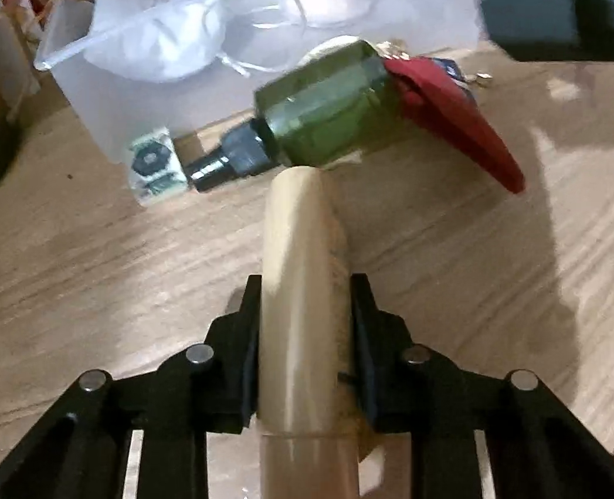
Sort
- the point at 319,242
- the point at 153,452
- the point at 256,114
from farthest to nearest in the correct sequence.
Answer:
the point at 256,114
the point at 319,242
the point at 153,452

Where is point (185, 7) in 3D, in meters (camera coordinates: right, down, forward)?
(-0.048, -0.092, 0.110)

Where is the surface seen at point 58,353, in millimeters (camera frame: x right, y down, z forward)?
(-104, 48, 122)

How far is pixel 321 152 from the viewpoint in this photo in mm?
139

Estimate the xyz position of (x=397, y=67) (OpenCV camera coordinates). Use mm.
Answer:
(36, -71, 126)

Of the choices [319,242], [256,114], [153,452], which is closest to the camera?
[153,452]

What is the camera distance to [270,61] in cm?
15.7

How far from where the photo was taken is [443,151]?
0.164 metres

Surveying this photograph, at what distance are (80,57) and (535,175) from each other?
0.709ft

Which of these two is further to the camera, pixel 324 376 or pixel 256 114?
pixel 256 114

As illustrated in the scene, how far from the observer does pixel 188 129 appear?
0.554 ft

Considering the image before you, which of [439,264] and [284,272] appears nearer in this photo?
[284,272]

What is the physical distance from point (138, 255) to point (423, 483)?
134 mm

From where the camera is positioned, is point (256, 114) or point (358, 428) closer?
point (358, 428)

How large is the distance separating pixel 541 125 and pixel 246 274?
0.611ft

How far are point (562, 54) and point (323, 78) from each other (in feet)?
0.316

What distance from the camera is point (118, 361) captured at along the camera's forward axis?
12.2 centimetres

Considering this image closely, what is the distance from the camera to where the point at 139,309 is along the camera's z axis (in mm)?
132

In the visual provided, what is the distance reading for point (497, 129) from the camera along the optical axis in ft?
0.561

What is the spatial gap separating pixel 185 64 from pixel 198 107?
27 millimetres

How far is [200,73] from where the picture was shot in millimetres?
144

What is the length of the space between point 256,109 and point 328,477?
13.0cm

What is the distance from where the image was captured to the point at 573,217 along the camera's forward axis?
14.4 cm
